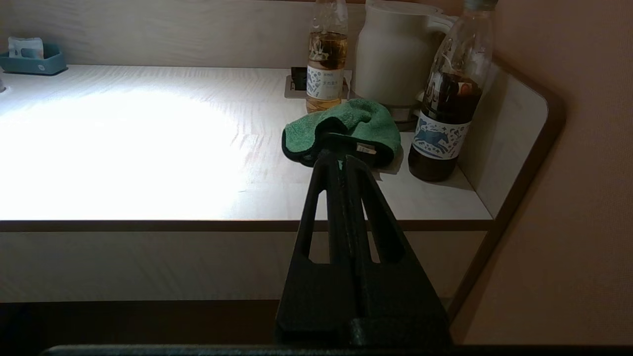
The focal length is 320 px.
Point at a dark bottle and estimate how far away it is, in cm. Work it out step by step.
Pixel: (451, 95)
Endpoints: (429, 78), (480, 97)
Size in pixels = sqrt((480 - 429)**2 + (97 - 78)**2) = 54 px
True size ~ 6.2 cm
Distance = focal length * true size / size in pixels = 320 * 6.2 / 54 = 36.7 cm
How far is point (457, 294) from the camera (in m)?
0.49
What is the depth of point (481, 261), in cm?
44.0
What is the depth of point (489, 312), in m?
0.44
